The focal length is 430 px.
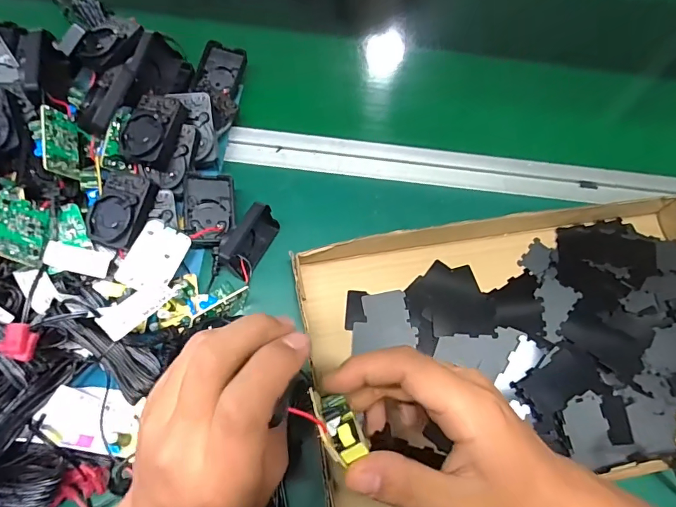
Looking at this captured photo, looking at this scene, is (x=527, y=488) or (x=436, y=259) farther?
(x=436, y=259)

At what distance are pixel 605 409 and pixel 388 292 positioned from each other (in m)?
0.184

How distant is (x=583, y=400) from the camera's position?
32.3cm

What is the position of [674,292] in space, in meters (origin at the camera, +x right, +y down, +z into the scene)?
(0.284, 0.033, 0.361)

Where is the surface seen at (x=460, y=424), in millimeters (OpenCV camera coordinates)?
(59, 83, 207)

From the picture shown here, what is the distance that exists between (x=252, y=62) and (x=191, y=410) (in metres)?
0.518

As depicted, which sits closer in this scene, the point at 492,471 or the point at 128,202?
the point at 492,471

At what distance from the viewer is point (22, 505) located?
266 millimetres

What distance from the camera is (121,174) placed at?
0.343 meters

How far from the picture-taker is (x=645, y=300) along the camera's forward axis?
359 mm

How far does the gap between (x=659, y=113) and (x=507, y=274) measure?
653 millimetres

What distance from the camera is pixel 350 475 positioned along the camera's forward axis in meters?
0.205

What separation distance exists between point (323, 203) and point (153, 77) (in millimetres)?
193

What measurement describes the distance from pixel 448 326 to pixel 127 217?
0.266m

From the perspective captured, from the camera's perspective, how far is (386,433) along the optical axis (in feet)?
0.846

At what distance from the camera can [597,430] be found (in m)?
0.317

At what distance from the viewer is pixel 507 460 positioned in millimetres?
207

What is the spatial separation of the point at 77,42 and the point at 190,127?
146 millimetres

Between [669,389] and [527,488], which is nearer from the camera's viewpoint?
[527,488]

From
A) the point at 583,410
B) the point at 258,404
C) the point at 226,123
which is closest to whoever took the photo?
the point at 258,404

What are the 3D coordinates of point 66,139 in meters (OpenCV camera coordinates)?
(-0.218, -0.092, 0.344)

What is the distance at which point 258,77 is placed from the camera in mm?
593

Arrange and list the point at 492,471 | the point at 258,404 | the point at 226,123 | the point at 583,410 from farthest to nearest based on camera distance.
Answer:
1. the point at 226,123
2. the point at 583,410
3. the point at 492,471
4. the point at 258,404
